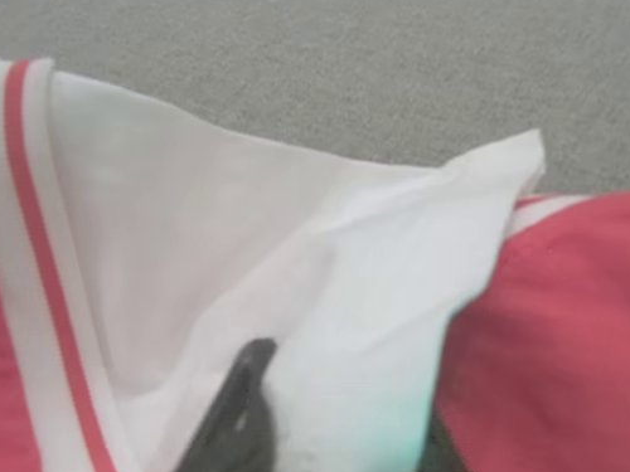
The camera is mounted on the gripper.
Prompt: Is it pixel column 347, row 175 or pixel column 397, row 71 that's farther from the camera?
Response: pixel column 397, row 71

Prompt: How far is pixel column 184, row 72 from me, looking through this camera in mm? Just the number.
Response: 241

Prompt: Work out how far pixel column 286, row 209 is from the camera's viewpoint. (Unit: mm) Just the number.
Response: 131

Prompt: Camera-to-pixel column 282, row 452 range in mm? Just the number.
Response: 80

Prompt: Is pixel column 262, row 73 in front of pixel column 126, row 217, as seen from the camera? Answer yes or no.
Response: no

